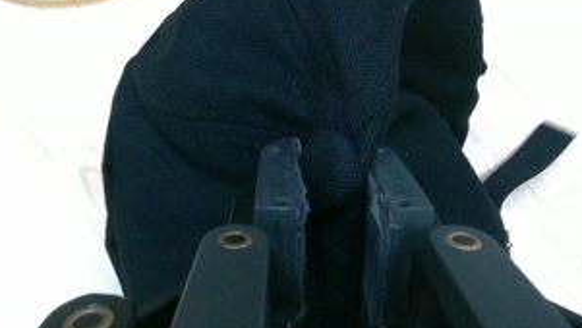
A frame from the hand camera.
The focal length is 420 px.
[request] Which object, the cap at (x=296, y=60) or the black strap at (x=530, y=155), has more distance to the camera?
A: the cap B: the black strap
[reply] B
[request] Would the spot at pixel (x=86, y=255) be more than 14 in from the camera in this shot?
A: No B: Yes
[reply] A
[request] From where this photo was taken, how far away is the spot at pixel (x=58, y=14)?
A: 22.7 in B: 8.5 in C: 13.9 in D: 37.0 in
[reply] B
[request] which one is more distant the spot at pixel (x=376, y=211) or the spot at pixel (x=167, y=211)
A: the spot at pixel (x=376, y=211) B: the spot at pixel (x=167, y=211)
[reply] B
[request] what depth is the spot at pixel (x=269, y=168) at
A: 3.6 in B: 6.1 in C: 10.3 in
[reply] A
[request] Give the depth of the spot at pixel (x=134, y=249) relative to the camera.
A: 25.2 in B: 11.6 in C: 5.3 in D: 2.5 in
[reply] C
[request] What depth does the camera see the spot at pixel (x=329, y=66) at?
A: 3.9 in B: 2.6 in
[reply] A
